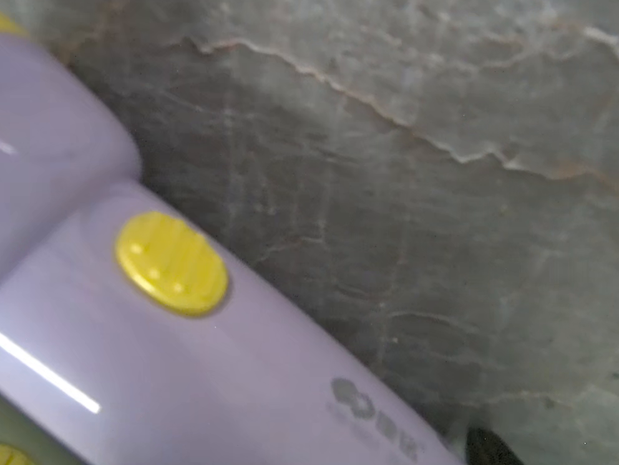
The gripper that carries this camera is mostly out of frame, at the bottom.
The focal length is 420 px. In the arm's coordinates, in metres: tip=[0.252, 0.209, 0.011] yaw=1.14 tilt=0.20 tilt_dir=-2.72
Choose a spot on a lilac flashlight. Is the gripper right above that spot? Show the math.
Lilac flashlight: pixel (139, 329)
Where the gripper would land: (343, 434)
Gap right in the image ≈ -0.022 m
Gap up in the image ≈ 0.047 m
Image right, in the arm's axes = (cos(yaw), sin(yaw)) = (cos(1.14), sin(1.14)) = (0.418, 0.909)
Image up, in the arm's axes = (-sin(yaw), cos(yaw)) = (-0.909, 0.418)
Move = gap right × image right + gap up × image up = -0.022 × (0.418, 0.909) + 0.047 × (-0.909, 0.418) = (-0.052, 0.000) m
Target = tip + move = (0.252, 0.209) + (-0.052, 0.000) = (0.200, 0.209) m
Length of the move = √((-0.052)² + 0.000²) = 0.052 m
Lined up (within 0.02 m)? 0.052 ≥ 0.02, so no
